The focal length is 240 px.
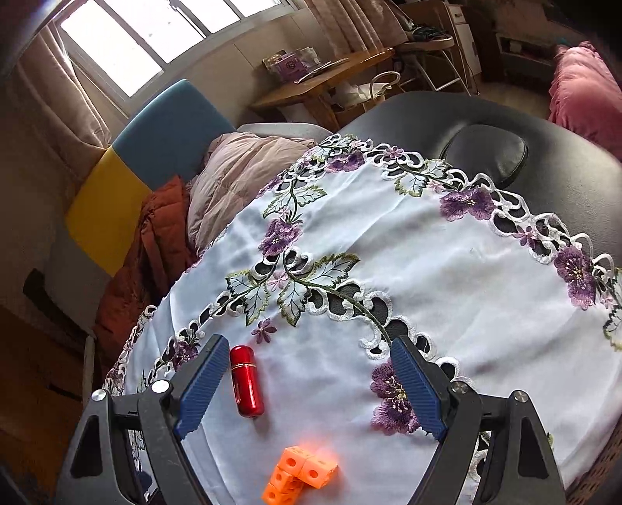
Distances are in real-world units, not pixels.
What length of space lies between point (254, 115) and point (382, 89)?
0.623 m

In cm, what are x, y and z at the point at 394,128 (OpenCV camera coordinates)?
(13.8, -23.2, 31.9)

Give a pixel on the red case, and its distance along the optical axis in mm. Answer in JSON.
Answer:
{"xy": [247, 383], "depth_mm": 204}

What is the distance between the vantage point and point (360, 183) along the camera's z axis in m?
0.287

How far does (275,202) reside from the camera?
1.159 feet

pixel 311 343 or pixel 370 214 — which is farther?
pixel 370 214

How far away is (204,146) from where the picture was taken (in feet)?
2.361

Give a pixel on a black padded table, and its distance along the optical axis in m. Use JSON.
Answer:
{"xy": [486, 117], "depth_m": 0.241}

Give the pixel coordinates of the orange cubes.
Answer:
(299, 478)

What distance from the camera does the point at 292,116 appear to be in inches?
34.93

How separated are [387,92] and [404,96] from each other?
529 millimetres

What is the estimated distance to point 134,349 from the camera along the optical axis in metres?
0.363

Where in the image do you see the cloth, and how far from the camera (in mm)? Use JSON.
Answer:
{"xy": [447, 272], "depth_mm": 179}

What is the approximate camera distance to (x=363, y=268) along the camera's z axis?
224mm

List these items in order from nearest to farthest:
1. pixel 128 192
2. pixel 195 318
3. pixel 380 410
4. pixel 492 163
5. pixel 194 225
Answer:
pixel 380 410
pixel 492 163
pixel 195 318
pixel 194 225
pixel 128 192

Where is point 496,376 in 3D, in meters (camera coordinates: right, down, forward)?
(0.132, 0.074, 0.118)

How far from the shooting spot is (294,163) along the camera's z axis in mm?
404

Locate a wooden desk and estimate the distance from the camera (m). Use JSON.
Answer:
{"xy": [323, 82], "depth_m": 0.590}

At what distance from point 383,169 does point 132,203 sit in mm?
846

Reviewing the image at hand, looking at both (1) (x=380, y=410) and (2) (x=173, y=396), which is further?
(1) (x=380, y=410)

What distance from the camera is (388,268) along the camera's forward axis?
21.1cm

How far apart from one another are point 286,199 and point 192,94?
722 millimetres
